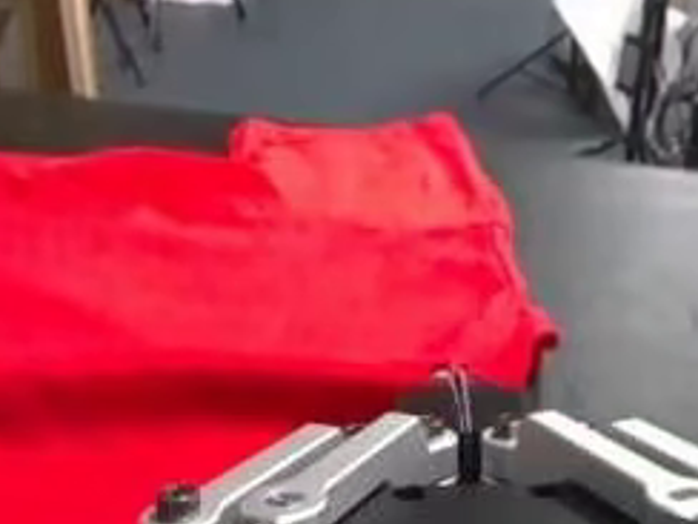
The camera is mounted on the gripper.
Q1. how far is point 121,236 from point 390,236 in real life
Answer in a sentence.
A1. I'd say 12.6 centimeters.

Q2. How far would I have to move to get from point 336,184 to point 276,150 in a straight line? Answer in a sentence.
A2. They're about 5.2 centimeters apart.

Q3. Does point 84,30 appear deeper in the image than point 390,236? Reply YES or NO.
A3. YES

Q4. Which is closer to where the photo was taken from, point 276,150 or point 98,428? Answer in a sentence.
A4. The nearer one is point 98,428.

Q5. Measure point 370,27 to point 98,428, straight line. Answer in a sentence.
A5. They're about 408.4 centimeters apart.

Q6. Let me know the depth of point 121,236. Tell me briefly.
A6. Roughly 44.5 centimeters from the viewpoint.

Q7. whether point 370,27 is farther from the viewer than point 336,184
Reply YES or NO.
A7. YES

